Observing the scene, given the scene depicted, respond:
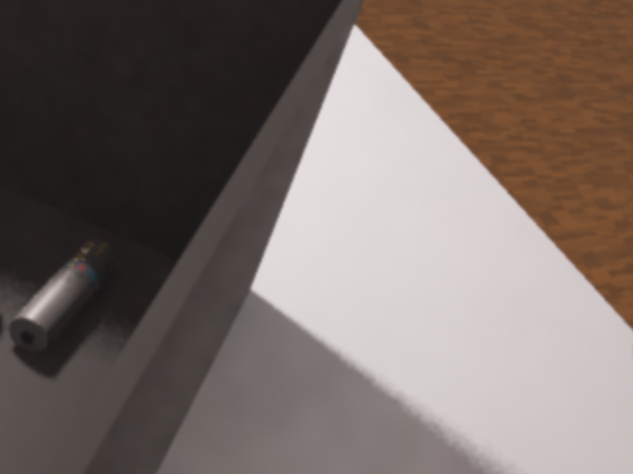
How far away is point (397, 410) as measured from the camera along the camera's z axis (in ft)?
1.76

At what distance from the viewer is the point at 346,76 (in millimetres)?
775

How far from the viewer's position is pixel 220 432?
49.0 centimetres

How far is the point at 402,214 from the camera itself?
2.184 feet

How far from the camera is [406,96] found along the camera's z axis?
30.78 inches

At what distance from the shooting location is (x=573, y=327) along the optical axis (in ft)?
2.08

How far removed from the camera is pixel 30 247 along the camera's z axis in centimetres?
53.6

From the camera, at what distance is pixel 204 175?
533 millimetres

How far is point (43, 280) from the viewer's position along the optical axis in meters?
0.52
